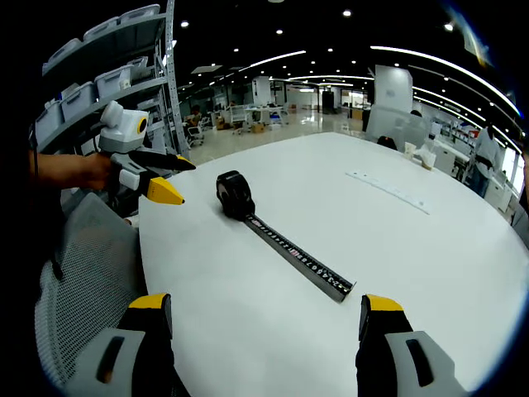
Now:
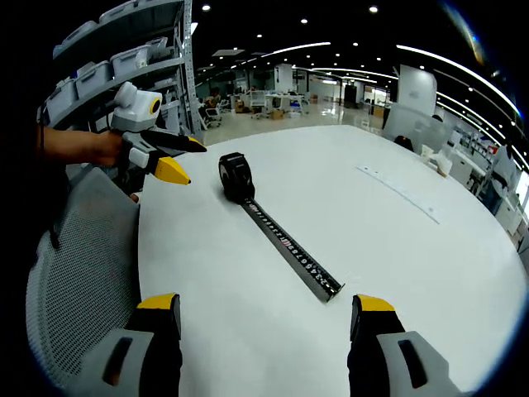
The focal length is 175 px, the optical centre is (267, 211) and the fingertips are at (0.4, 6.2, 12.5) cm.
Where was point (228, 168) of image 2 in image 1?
[227, 186]
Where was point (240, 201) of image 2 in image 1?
[242, 218]
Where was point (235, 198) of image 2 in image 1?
[236, 215]
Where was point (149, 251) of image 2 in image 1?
[155, 273]
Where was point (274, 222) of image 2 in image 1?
[279, 234]
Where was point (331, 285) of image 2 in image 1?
[344, 286]
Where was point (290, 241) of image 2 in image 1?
[298, 250]
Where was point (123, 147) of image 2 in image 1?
[113, 169]
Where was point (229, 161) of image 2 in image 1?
[228, 180]
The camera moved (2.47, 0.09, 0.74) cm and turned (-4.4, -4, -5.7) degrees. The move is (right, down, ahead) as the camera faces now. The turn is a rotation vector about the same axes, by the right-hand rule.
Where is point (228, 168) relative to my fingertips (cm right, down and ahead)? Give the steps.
Same point in image 1: (227, 186)
Lens distortion: small
Corrected for the turn = (227, 186) rotated by (4.4, 4, 5.7) degrees = (243, 169)
Disparity in x = 243 - 228 = 15 px
Pixels from centre = 243 - 267 = -24 px
Depth = (focal length * move right - pixels from centre * move ahead) / disparity = (175 * 2.47 - (-24) * 0.74) / 15 = (432.25 - (-17.76)) / 15 = 450.01 / 15 = 30.0 cm
Right of the camera ≈ -6.9 cm
Down from the camera ≈ -7.7 cm
From the fingertips = (right, down, depth) - fingertips = (-6.9, -7.7, 30.0) - (0.4, 6.2, 12.5) = (-7.3, -13.9, 17.5) cm
Between the fingers? no
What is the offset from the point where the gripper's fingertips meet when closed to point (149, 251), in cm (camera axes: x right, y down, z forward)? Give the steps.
Same point in image 1: (155, 273)
Lens distortion: large, but it has little effect on this depth
Corrected for the turn = (155, 273) rotated by (4.4, 4, 5.7) degrees = (169, 246)
Disparity in x = 169 - 149 = 20 px
Pixels from centre = 169 - 267 = -98 px
Depth = (focal length * move right - pixels from centre * move ahead) / disparity = (175 * 2.47 - (-98) * 0.74) / 20 = (432.25 - (-72.52)) / 20 = 504.77 / 20 = 25.2 cm
Right of the camera ≈ -20.7 cm
Down from the camera ≈ 7.0 cm
From the fingertips = (right, down, depth) - fingertips = (-20.7, 7.0, 25.2) - (0.4, 6.2, 12.5) = (-21.1, 0.8, 12.7) cm
Between the fingers? no
